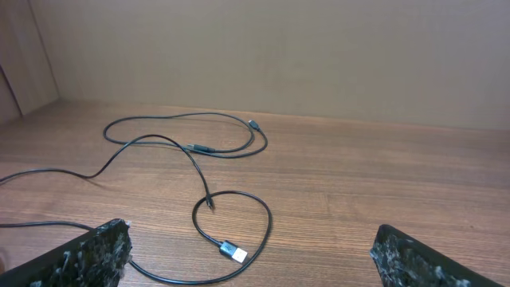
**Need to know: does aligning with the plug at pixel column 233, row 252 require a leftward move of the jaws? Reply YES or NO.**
YES

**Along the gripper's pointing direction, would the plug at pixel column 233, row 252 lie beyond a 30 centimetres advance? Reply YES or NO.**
NO

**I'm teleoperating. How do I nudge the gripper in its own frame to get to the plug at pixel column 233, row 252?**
2.4 centimetres to the left; 15.8 centimetres down; 13.0 centimetres forward

